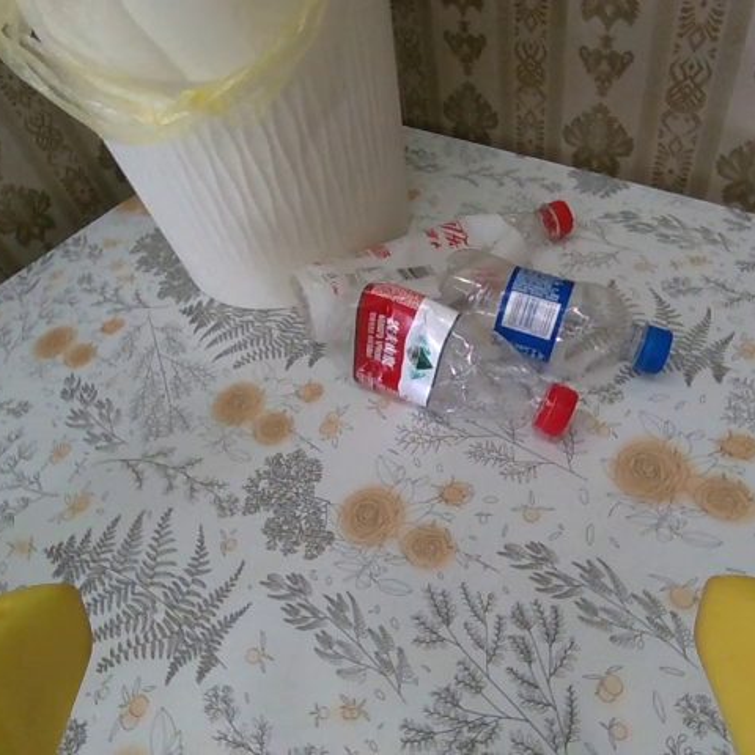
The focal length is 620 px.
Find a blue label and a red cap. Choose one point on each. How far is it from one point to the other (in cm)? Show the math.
Blue label: pixel (535, 298), depth: about 40.1 cm
Red cap: pixel (560, 401), depth: about 37.9 cm
Difference across the image: about 6.8 cm
Depth difference = 40.1 - 37.9 = 2.2 cm
Total distance = sqrt(difference across the image^2 + depth difference^2) = sqrt(6.8^2 + 2.2^2) = 7.1 cm
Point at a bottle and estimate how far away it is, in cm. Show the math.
Position in the image: (563, 323)
Edge pixels: (441, 292), (668, 356)
Apparent span = sqrt((668 - 441)^2 + (356 - 292)^2) = 236 px
True span: about 15.3 cm
Distance from the camera = focal length * true span / apparent span = 620 * 15.3 / 236 = 40.2 cm
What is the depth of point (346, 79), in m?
0.406
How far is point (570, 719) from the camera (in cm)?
29.4
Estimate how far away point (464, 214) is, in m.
0.569
